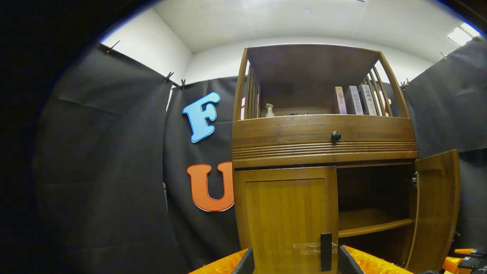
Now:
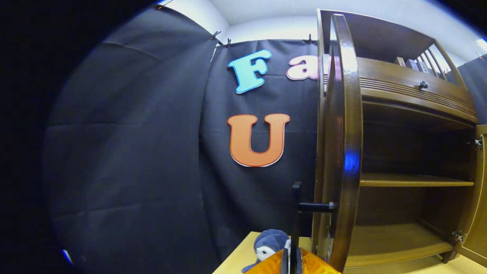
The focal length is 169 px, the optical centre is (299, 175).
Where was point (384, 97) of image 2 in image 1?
[285, 164]
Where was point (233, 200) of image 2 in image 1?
[201, 238]
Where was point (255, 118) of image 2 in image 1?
[209, 167]
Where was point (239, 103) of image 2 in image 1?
[195, 152]
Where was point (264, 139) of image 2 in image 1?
[219, 186]
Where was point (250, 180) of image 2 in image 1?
[212, 222]
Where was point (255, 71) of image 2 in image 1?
[206, 118]
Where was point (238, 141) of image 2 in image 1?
[197, 189]
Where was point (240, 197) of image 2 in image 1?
[207, 235]
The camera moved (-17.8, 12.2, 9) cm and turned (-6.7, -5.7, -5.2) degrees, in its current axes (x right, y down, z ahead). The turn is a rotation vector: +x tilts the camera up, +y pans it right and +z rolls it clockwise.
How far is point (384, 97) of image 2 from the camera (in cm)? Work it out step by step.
Same point in image 1: (285, 164)
Lens distortion: too large to triangulate
Estimated depth ≈ 31.6 cm
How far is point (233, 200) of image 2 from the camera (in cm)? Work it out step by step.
Same point in image 1: (201, 238)
Lens distortion: too large to triangulate
Estimated depth ≈ 80.3 cm
